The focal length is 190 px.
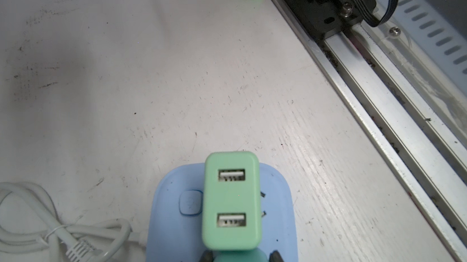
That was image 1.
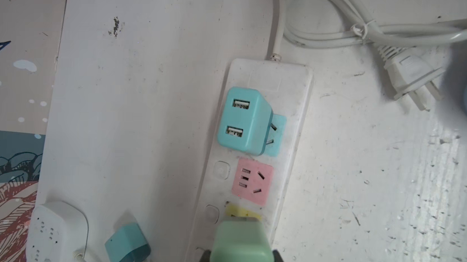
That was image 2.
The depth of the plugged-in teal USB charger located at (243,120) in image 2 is 13 centimeters.
